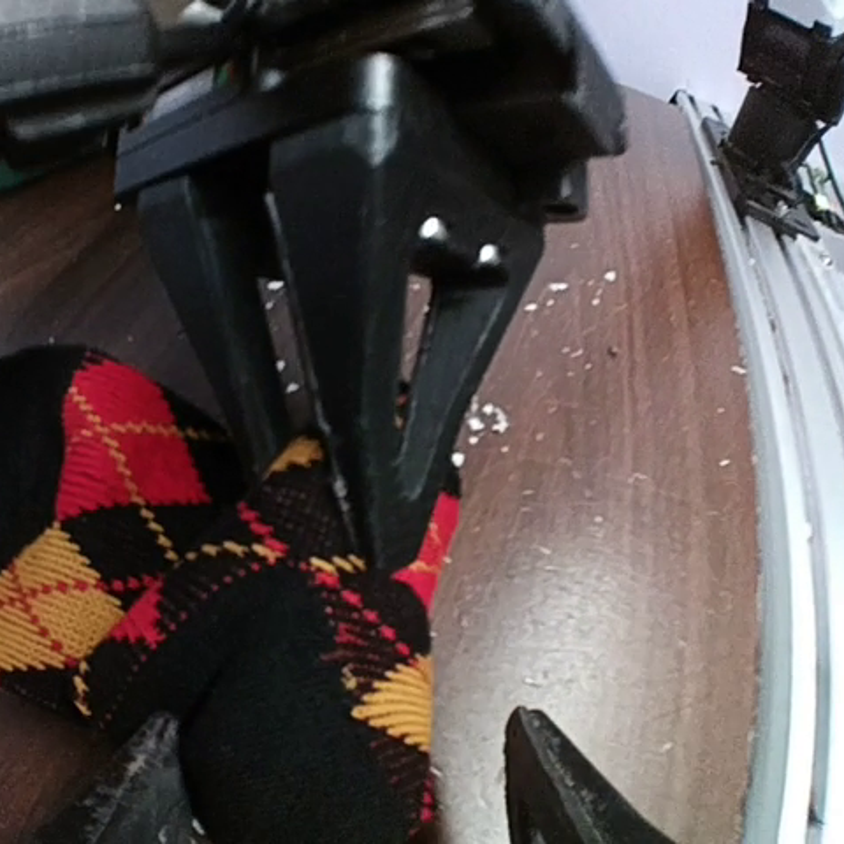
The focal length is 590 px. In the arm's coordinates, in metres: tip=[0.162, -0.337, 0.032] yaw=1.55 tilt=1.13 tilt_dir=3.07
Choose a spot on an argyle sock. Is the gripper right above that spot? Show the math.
Argyle sock: at (261, 633)
Where the gripper would land: (347, 740)
Error right in the image ≈ -0.015 m
Error up in the image ≈ 0.015 m
Image right, in the arm's axes = (cos(yaw), sin(yaw)) = (cos(1.55), sin(1.55)) = (0.021, 1.000)
Image up, in the arm's axes = (-sin(yaw), cos(yaw)) = (-1.000, 0.021)
Move = error right × image right + error up × image up = -0.015 × (0.021, 1.000) + 0.015 × (-1.000, 0.021) = (-0.015, -0.015) m
Goal = tip + move = (0.162, -0.337) + (-0.015, -0.015) = (0.147, -0.352) m
Distance to move = √((-0.015)² + (-0.015)²) = 0.021 m
Lined up (within 0.02 m)? 0.021 ≥ 0.02, so no
